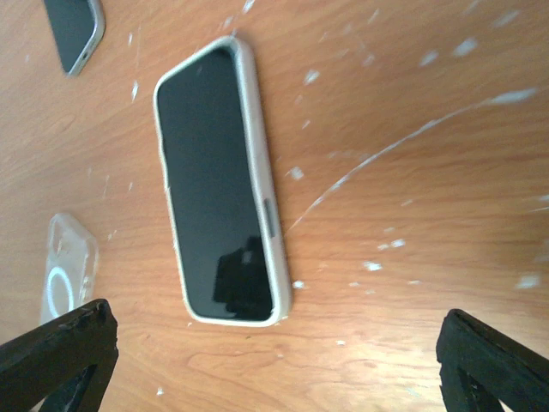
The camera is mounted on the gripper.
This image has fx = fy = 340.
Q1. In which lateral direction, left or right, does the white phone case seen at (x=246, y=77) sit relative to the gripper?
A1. Left.

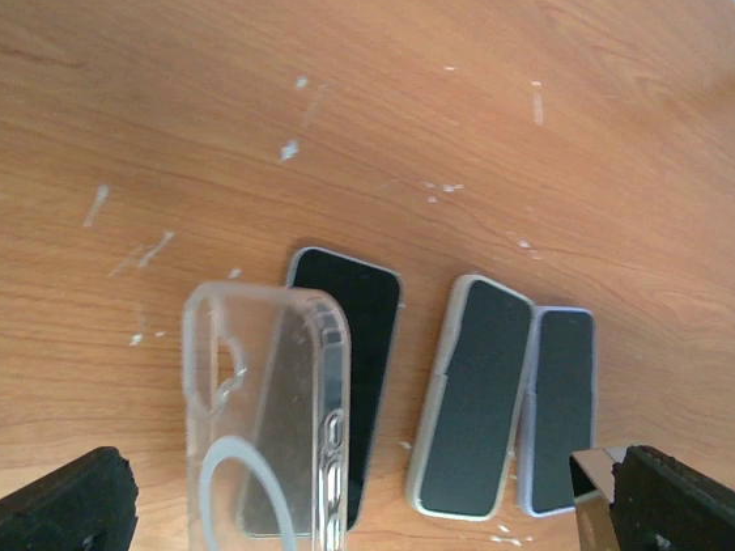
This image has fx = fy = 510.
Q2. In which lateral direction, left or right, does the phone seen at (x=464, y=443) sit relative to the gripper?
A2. Right.

